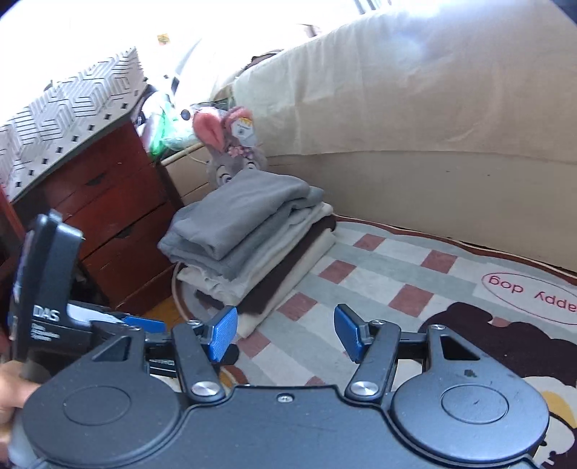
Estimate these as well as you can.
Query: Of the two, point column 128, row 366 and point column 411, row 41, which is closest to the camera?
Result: point column 128, row 366
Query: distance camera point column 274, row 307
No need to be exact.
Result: ~58 cm
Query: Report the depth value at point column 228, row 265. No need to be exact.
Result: ~49 cm
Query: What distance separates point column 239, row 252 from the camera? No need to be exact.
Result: ~51 cm
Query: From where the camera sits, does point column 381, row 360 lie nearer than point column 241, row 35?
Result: yes
